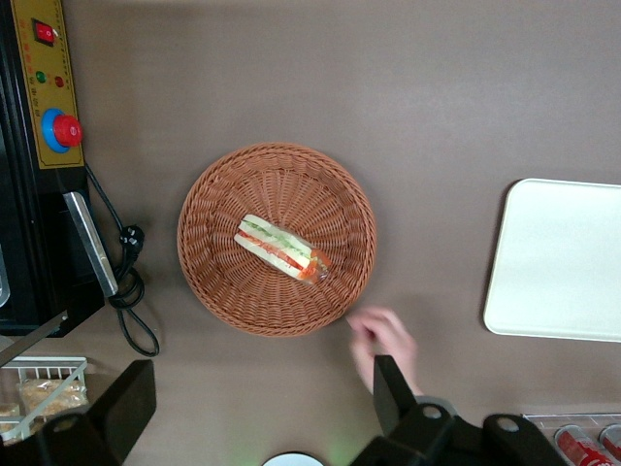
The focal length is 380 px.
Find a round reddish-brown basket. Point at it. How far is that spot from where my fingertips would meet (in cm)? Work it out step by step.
Where the fingertips would meet: pixel (285, 358), depth ≈ 16.3 cm
Round reddish-brown basket: pixel (285, 183), depth ≈ 57.5 cm
Forward = object depth - fingertip depth = 57.5 - 16.3 = 41.2 cm
Right of the fingertips ≈ -3.0 cm
Down from the fingertips ≈ -13.5 cm
Total distance = sqrt(forward^2 + right^2 + down^2) = sqrt(41.2^2 + (-3.0)^2 + (-13.5)^2) = 43.5 cm
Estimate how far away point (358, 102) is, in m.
0.560
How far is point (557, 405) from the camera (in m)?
0.678
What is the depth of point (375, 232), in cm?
55.4
